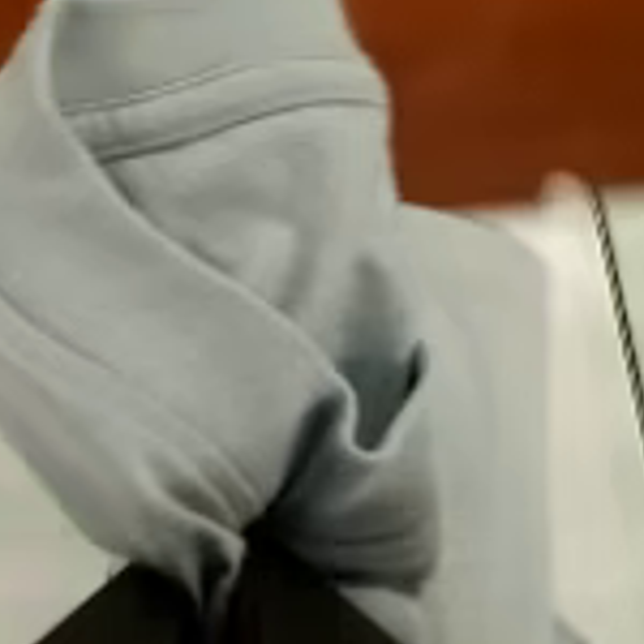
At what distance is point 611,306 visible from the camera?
24.64 inches

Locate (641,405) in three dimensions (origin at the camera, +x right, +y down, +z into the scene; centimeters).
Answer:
(18.4, 4.9, 59.9)

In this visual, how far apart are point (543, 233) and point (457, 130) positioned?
0.299 ft

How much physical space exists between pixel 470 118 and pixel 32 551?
1.300 ft

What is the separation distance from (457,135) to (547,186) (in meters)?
0.07

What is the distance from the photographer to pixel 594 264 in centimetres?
63.7

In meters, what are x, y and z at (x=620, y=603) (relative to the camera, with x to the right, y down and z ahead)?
(0.159, 0.152, 0.549)

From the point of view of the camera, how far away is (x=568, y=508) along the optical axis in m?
0.57

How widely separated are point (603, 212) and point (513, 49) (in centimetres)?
13.4

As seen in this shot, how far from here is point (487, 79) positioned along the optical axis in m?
0.69

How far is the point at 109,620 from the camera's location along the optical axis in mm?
140

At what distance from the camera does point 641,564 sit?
0.56m

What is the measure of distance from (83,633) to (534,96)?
60.9 cm

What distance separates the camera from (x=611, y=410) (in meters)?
0.60

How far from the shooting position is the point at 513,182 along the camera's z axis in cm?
65.8

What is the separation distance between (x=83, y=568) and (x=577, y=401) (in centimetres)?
30.2

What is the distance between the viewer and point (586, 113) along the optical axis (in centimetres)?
68.2

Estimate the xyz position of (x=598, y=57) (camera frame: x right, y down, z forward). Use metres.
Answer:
(0.184, -0.177, 0.699)
